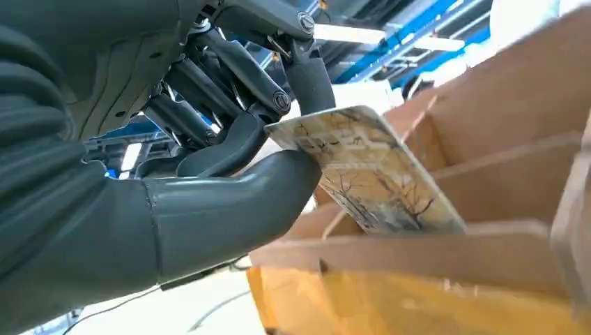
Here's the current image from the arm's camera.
<question>Quick one: depth of the point at (445, 151)?</question>
<answer>Approximately 22.0 cm</answer>
